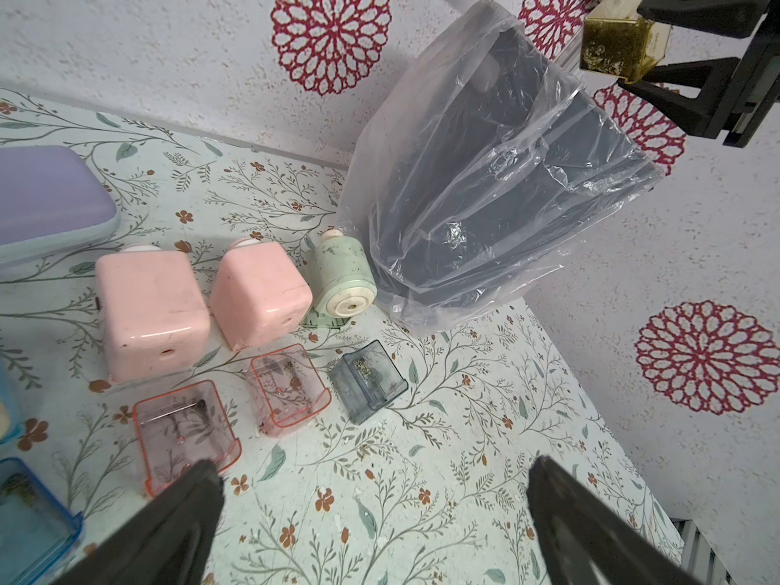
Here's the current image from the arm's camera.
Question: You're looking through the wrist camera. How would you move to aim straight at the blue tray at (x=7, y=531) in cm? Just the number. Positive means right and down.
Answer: (-19.7, 9.5)

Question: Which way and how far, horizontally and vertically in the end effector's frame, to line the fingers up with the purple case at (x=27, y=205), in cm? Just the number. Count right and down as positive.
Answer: (-24.5, -3.5)

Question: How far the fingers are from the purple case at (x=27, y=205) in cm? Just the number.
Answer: 29.6

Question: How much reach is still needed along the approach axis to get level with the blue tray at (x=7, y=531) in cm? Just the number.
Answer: 3.6

